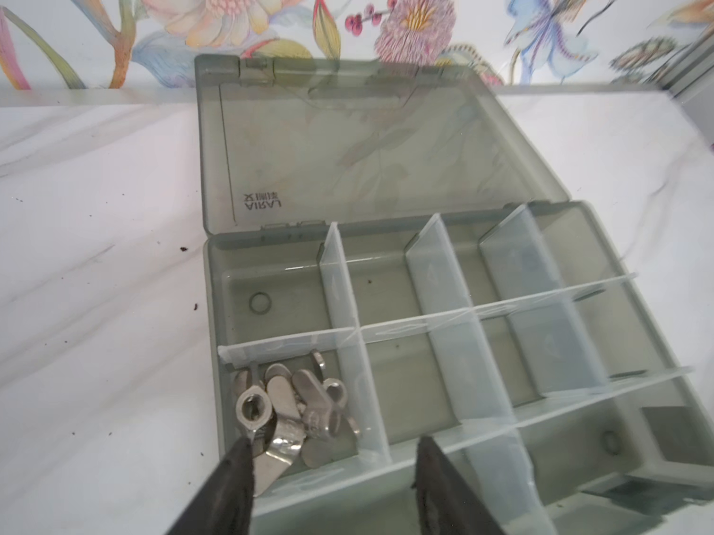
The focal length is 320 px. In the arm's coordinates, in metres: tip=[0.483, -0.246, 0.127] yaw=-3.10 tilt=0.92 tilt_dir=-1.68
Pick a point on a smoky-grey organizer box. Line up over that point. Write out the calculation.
Smoky-grey organizer box: pixel (402, 234)
Spot straight below the gripper: (300, 448)
Error right in the picture ≈ 0.069 m
Error up in the picture ≈ 0.130 m
Picture right, in the arm's axes = (cos(yaw), sin(yaw)) = (cos(-3.10), sin(-3.10)) = (-0.999, -0.042)
Picture up, in the arm's axes = (-sin(yaw), cos(yaw)) = (0.042, -0.999)
Move = error right · picture right + error up · picture up = 0.069 · (-0.999, -0.042) + 0.130 · (0.042, -0.999) = (-0.063, -0.133) m
New position = tip + move = (0.483, -0.246) + (-0.063, -0.133) = (0.420, -0.379) m
Length of the move = √((-0.063)² + (-0.133)²) = 0.147 m
Lined up to begin with (within 0.02 m)? 0.147 ≥ 0.02, so no
